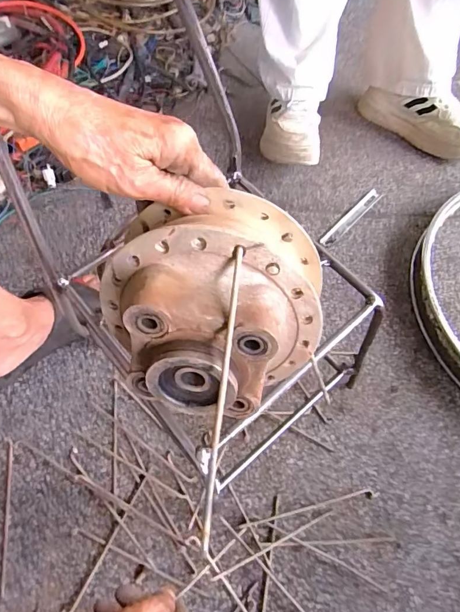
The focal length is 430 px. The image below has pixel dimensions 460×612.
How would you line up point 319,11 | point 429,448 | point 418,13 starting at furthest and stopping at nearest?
point 418,13 > point 319,11 > point 429,448

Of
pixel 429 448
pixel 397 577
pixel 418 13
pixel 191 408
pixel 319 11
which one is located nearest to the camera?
pixel 191 408

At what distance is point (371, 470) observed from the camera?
565 mm

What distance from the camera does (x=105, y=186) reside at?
263mm

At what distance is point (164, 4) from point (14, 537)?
1012mm

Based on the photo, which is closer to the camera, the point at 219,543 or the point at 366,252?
the point at 219,543

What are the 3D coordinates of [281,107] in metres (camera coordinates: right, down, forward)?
(0.090, -0.348, 0.752)

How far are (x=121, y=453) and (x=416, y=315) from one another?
0.48 meters

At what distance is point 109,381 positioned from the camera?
1.972 feet

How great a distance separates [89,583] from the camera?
0.49 m

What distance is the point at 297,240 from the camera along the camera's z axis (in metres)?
0.32

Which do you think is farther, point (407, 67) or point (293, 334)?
point (407, 67)

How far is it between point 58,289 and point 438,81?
0.80 m

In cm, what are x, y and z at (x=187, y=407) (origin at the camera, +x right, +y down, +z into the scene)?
(-2.8, 6.7, 28.8)

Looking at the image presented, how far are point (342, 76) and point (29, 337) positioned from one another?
34.11 inches

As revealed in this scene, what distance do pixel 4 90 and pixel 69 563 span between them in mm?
492

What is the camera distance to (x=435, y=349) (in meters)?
0.65

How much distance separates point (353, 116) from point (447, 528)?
2.534 ft

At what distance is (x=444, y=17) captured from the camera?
749 mm

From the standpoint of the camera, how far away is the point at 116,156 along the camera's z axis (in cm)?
25.3

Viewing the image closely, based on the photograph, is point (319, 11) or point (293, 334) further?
point (319, 11)

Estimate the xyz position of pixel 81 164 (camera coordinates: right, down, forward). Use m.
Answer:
(-0.087, -0.083, 0.253)

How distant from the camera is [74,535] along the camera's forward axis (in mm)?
514
